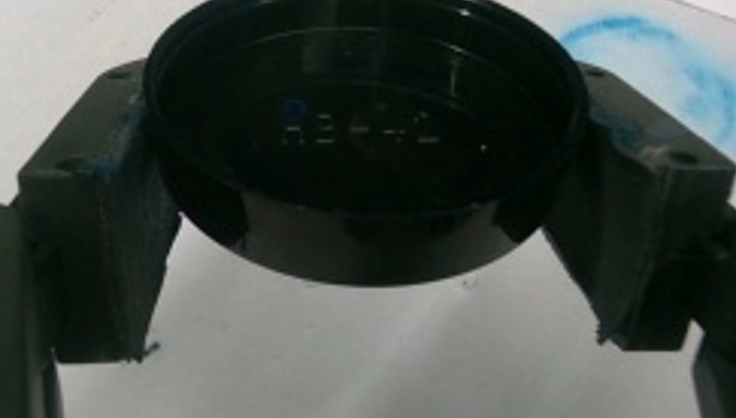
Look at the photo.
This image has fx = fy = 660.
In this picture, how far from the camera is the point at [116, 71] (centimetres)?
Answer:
10.1 centimetres
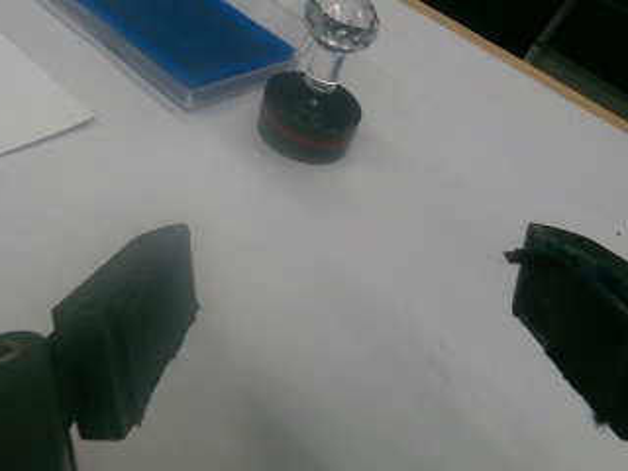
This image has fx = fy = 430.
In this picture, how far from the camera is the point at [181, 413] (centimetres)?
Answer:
13.0 centimetres
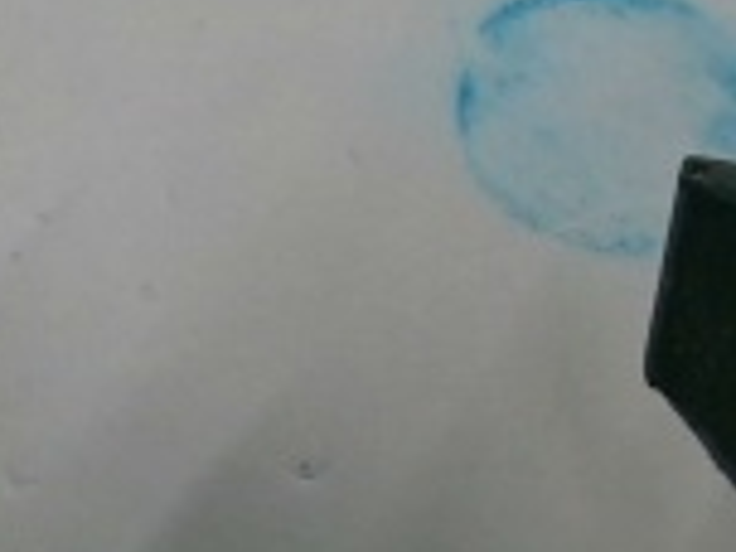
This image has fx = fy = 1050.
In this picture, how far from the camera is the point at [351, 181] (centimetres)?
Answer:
14.9 centimetres
